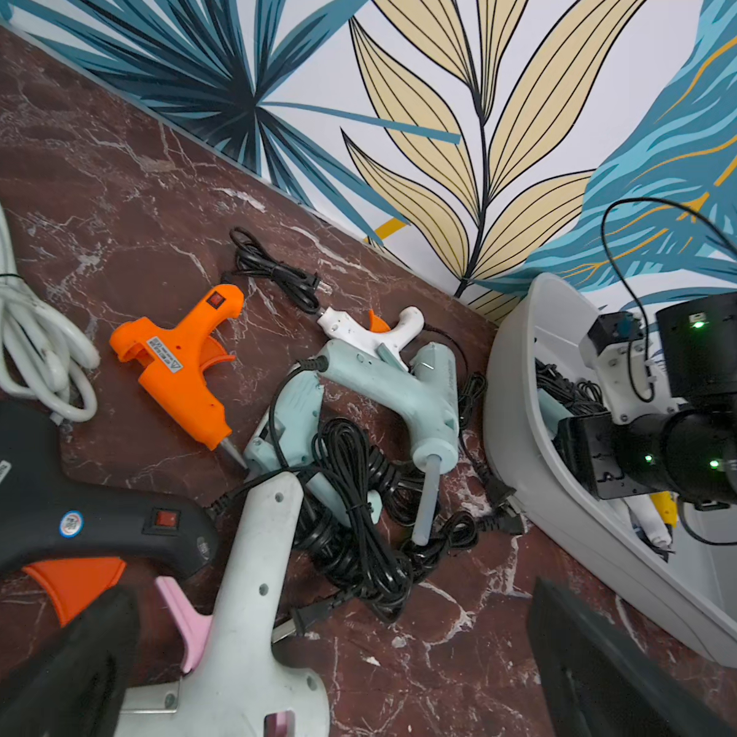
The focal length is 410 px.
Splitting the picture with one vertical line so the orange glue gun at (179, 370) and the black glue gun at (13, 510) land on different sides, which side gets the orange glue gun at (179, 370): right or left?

Right

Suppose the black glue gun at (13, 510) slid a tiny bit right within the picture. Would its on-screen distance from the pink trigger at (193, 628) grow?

No

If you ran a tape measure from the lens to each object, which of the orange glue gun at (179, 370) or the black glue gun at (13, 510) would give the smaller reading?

The black glue gun

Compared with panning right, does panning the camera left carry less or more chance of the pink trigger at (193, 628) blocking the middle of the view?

More

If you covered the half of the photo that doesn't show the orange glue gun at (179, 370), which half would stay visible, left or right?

Left

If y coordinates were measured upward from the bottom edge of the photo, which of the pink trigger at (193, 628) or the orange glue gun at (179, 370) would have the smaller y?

The pink trigger

